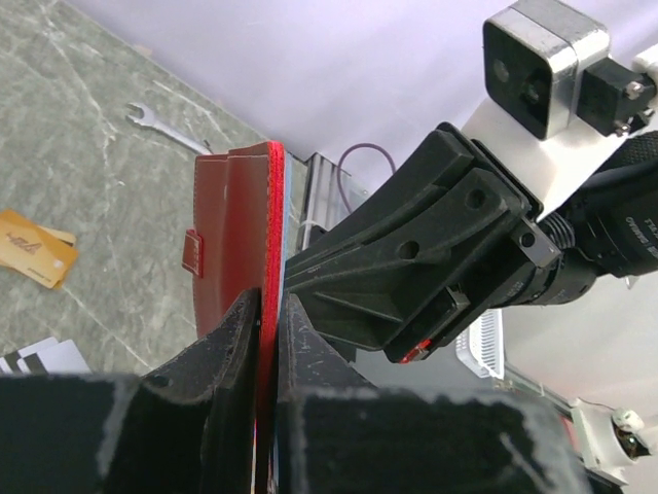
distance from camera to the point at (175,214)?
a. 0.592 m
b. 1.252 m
a
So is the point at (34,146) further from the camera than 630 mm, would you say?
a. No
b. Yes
a
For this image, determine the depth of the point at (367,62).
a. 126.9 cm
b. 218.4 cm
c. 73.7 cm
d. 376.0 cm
c
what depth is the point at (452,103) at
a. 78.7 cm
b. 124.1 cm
a
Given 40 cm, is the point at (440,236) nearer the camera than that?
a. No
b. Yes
b
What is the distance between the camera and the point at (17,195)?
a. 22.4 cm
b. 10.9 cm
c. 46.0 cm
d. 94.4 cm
c
